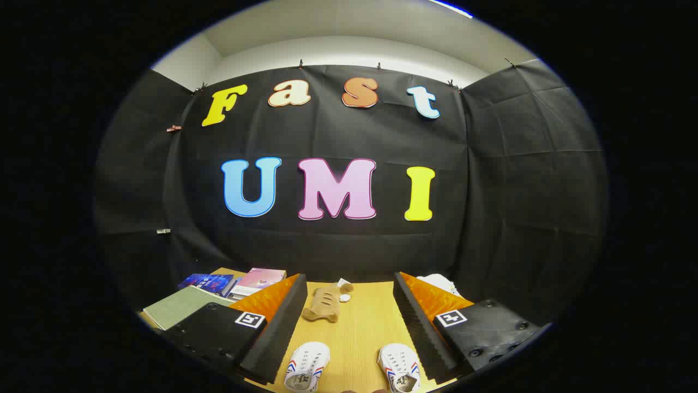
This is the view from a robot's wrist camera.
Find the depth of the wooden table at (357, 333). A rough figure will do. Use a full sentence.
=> The wooden table at (357, 333) has a depth from the camera of 39 cm.
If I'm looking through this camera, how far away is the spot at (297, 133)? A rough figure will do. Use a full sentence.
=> The distance from the camera to the spot at (297, 133) comes out to 76 cm.
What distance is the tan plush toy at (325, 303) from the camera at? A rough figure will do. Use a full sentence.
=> The photo places the tan plush toy at (325, 303) at a depth of 49 cm.
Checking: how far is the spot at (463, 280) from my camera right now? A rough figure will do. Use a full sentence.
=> From the viewpoint of this photo, the spot at (463, 280) is 85 cm away.
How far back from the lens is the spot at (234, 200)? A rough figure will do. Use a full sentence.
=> The scene depth at the spot at (234, 200) is 74 cm.
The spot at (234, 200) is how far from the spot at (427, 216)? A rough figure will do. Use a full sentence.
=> Between the spot at (427, 216) and the spot at (234, 200), the distance is 97 cm.
